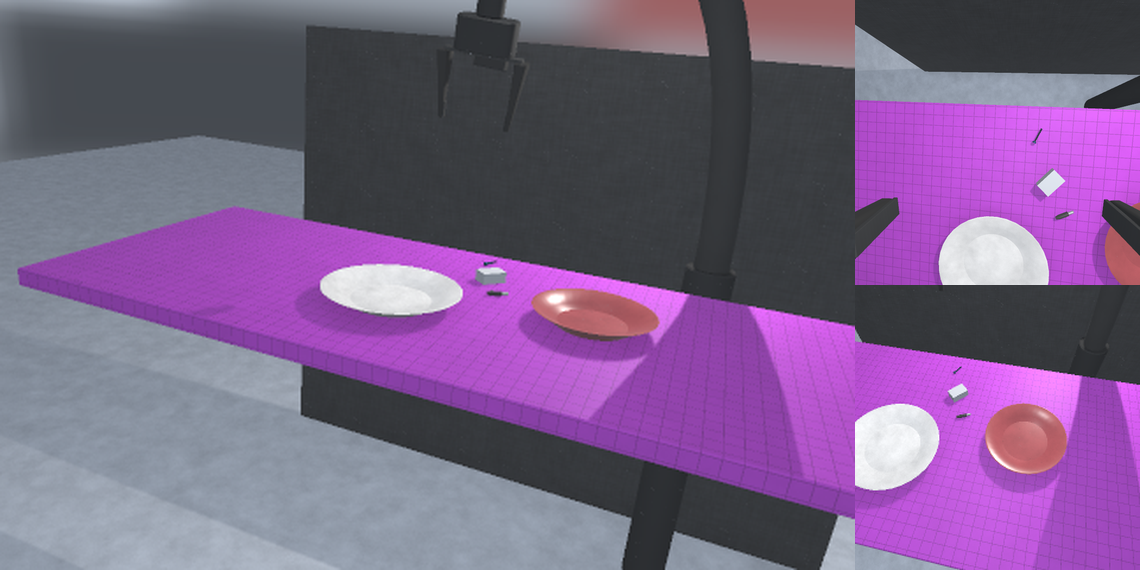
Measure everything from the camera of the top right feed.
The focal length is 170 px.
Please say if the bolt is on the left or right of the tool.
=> right
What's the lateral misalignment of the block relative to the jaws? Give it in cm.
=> right 9.4 centimeters
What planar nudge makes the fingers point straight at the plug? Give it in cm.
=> right 12.4 centimeters, down 14.9 centimeters
